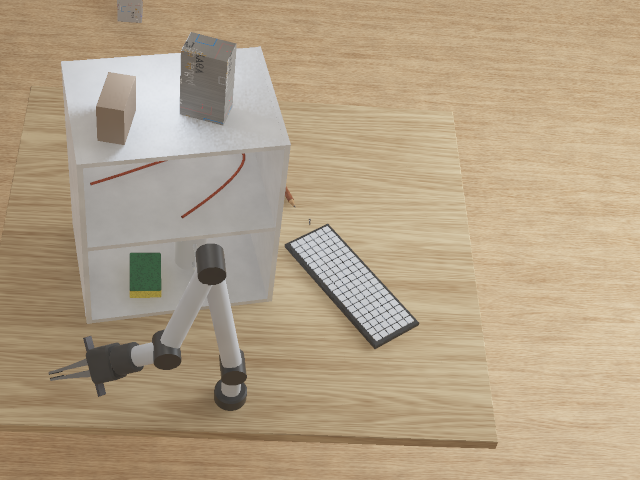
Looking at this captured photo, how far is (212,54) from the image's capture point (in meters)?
2.358

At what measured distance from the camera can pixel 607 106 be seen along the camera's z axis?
4.399 meters

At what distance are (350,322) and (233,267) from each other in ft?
1.005

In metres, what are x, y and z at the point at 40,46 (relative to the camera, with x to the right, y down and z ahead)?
(-0.980, -0.678, 4.294)

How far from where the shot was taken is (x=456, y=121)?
426.3cm

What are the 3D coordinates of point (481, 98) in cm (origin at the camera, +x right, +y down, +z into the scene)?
(57.4, -50.3, 435.6)

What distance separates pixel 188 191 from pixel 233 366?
1.358ft

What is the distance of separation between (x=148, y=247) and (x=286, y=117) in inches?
23.16

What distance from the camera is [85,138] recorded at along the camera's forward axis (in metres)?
2.411

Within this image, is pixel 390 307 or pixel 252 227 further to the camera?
pixel 390 307

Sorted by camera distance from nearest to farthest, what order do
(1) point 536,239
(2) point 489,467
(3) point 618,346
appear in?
(2) point 489,467
(3) point 618,346
(1) point 536,239

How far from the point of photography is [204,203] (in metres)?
2.667

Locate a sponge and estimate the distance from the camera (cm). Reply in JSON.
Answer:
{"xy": [145, 275], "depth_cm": 279.6}

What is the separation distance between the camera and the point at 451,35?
4.572 m

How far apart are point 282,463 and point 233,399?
0.741 meters

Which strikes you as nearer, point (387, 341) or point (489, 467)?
point (387, 341)

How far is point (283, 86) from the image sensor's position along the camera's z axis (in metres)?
4.289

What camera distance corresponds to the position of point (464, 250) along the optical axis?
3.007 metres
